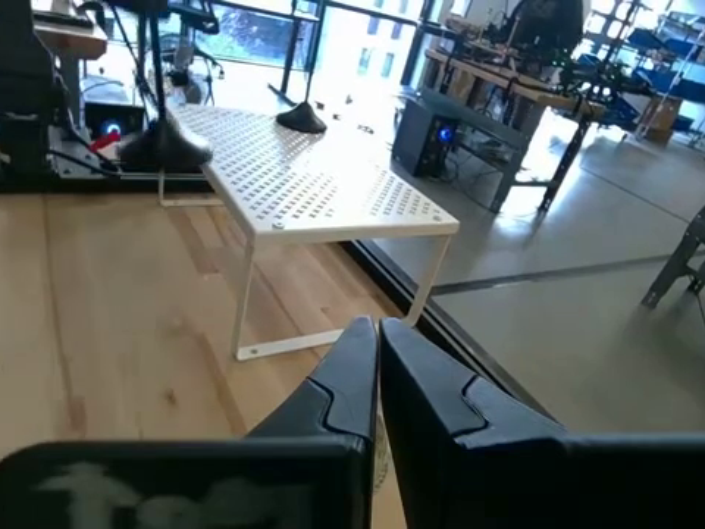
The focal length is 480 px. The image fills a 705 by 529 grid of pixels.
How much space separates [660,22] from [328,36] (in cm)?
305.0

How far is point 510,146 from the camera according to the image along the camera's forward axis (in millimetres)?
3300

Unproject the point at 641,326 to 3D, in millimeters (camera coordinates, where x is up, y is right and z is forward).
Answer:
(-322, 1490, 2491)

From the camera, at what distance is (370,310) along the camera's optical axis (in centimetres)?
55.2

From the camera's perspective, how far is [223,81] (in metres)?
3.991

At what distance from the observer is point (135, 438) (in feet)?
1.116

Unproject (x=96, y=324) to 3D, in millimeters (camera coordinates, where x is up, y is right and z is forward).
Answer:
(-54, -232, 425)

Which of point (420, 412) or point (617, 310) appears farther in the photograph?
point (617, 310)

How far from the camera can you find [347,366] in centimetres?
7.9

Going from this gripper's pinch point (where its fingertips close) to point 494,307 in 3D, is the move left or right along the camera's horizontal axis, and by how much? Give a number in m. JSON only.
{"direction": "right", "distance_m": 0.668}

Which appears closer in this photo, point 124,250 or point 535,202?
point 124,250

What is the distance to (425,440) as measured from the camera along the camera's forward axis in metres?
0.073

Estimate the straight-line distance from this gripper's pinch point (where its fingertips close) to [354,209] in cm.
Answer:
33.9

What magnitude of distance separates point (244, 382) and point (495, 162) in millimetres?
3367

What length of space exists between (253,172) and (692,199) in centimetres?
553.9

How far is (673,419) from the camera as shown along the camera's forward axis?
1904mm

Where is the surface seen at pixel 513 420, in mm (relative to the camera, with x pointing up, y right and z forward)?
(-20, 21, 63)

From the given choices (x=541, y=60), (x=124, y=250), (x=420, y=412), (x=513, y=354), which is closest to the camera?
(x=420, y=412)

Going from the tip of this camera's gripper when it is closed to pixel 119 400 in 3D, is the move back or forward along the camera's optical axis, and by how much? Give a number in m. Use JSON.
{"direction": "forward", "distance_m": 0.255}

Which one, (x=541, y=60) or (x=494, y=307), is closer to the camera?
(x=494, y=307)

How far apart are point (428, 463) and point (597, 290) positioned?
3.011 metres

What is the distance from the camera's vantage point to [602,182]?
15.734 ft

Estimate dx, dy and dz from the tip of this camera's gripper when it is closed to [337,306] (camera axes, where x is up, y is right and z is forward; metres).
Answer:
(-0.029, -0.026, 0.432)

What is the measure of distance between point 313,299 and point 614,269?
3.036 m

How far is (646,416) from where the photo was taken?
1883 millimetres

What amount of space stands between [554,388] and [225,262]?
1711 mm

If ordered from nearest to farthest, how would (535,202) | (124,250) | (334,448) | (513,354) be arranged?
1. (334,448)
2. (124,250)
3. (513,354)
4. (535,202)
